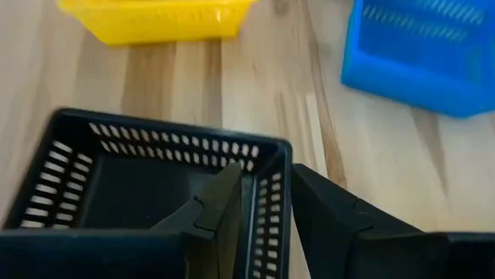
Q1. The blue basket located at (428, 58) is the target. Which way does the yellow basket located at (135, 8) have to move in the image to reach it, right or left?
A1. right

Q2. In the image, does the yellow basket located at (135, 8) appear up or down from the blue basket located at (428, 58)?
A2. up

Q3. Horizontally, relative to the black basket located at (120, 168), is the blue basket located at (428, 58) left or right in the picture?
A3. right

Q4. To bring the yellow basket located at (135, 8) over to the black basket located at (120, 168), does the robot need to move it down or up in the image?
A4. down

